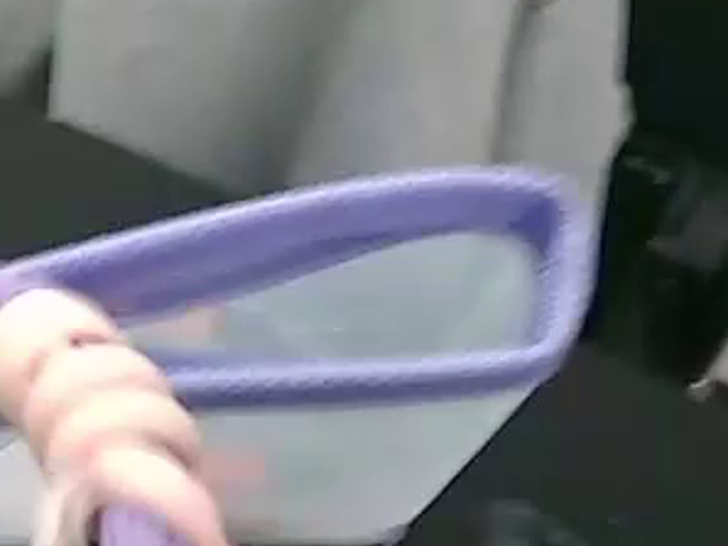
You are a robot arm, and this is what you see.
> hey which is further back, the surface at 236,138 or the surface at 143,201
the surface at 236,138
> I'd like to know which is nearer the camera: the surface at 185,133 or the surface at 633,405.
the surface at 633,405
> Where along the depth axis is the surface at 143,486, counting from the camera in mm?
approximately 112 mm
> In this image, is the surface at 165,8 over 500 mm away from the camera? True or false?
true
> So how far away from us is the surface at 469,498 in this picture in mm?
approximately 356 mm
